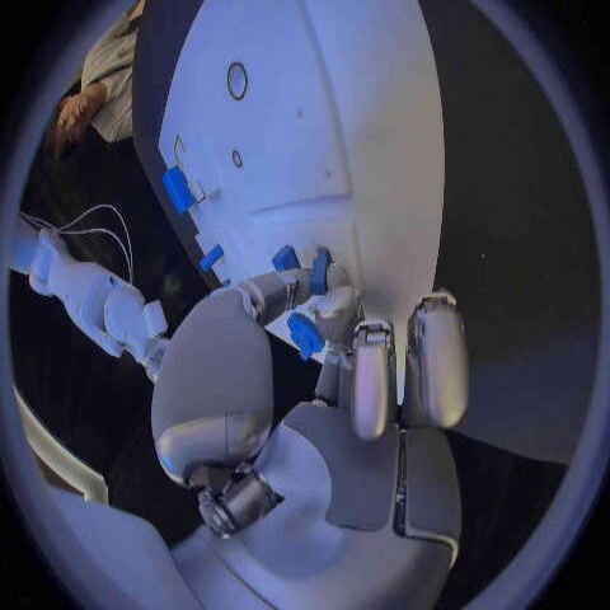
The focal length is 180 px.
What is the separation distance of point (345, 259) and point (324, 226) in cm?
2.4

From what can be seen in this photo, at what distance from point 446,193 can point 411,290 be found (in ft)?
0.182

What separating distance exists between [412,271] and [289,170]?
0.094 m

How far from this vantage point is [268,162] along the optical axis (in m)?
0.103

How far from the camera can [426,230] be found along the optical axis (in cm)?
7.8

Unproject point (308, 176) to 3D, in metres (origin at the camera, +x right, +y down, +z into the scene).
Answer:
(0.000, -0.063, 0.095)

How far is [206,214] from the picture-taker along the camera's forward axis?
22.8 cm

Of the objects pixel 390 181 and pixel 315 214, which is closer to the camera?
pixel 390 181

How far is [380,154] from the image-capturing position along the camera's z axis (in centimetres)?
7.0

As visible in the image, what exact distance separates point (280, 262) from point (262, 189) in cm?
5.0

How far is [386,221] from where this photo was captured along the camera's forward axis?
89 millimetres

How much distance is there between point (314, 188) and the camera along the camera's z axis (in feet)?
0.321

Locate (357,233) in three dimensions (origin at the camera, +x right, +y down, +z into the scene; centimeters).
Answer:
(3.2, -3.6, 10.4)

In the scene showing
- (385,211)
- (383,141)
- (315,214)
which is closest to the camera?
(383,141)

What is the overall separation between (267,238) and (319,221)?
2.71 inches

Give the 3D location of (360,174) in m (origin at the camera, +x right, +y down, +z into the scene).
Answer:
(0.028, -0.057, 0.082)

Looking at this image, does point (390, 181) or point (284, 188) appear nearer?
point (390, 181)

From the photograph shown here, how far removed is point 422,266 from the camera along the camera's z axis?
0.090m

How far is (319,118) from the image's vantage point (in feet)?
0.230

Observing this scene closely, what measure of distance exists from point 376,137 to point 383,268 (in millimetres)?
66

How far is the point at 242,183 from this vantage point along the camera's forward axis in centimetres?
13.4

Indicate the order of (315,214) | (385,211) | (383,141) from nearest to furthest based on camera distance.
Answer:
(383,141)
(385,211)
(315,214)

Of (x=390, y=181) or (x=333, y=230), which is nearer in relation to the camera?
(x=390, y=181)
